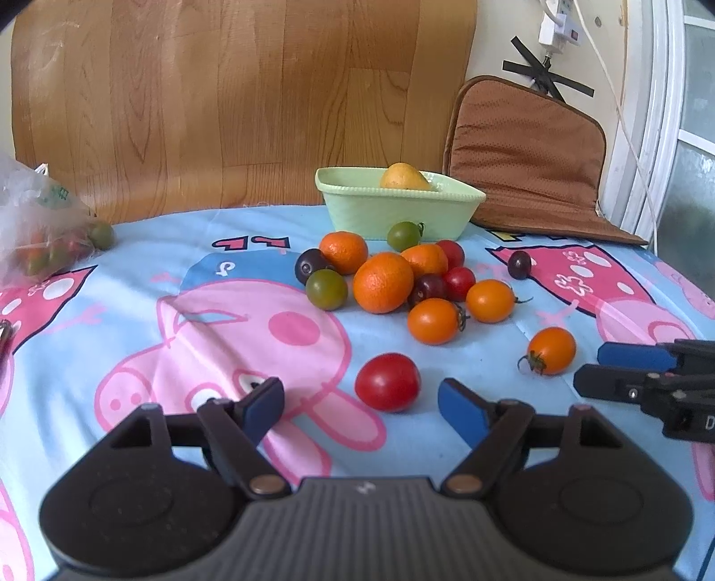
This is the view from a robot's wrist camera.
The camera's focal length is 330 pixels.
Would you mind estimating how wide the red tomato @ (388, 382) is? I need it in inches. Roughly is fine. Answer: 1 in or so.
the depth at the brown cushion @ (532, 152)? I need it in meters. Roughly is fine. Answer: Maybe 0.47 m.
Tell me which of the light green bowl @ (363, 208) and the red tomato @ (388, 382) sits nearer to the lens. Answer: The red tomato is closest.
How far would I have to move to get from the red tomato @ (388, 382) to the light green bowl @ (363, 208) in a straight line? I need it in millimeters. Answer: I'd say 193 mm.
